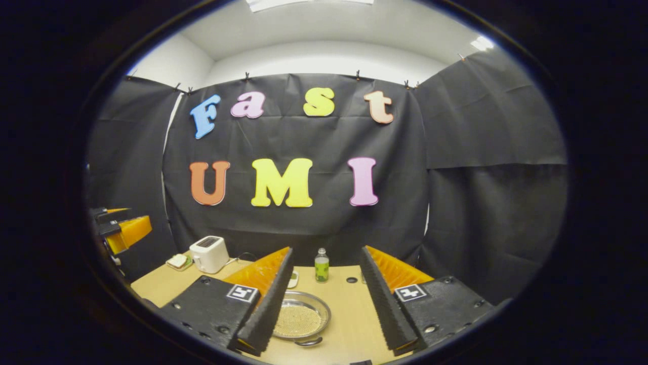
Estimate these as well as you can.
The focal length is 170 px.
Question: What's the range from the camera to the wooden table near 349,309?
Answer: approximately 435 millimetres

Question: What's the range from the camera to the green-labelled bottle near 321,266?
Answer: approximately 613 millimetres

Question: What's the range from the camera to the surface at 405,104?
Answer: approximately 907 millimetres

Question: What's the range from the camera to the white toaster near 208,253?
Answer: approximately 560 millimetres

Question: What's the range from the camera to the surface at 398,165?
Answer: approximately 928 millimetres

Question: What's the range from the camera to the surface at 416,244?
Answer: approximately 920 millimetres

